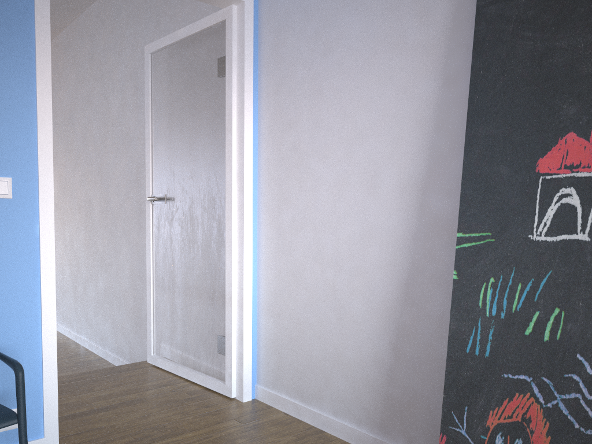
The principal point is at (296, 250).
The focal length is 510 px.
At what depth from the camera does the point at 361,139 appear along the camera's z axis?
2.15m

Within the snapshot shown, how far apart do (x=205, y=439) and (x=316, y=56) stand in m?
1.79

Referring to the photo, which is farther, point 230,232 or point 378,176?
point 230,232

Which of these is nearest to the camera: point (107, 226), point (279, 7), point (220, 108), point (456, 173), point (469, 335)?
point (469, 335)

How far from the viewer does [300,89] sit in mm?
2428

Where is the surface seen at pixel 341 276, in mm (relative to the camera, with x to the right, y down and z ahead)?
(203, 117, 2259)

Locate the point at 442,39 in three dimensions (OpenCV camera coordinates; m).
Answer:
(0.52, -0.76, 1.83)

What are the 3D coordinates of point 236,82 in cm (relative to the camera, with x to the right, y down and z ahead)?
(-31, -87, 267)

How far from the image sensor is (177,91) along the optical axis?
305 cm

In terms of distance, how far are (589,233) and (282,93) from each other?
161 cm

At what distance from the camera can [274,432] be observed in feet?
7.71

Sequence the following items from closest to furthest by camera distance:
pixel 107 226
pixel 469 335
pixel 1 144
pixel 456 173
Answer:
pixel 469 335
pixel 456 173
pixel 1 144
pixel 107 226

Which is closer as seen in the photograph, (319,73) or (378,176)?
(378,176)

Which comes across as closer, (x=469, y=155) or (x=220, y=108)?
(x=469, y=155)

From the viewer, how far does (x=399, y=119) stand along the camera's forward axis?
1.99m

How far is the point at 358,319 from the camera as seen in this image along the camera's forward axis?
2.19 meters

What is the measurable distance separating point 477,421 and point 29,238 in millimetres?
1761

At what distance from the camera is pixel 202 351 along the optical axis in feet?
9.71

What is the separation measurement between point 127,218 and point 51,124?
81.2 inches

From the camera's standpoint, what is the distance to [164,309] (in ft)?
10.7

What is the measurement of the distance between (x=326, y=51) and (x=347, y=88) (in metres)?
0.23

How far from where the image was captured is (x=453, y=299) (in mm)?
1654

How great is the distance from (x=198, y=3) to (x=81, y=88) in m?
2.18
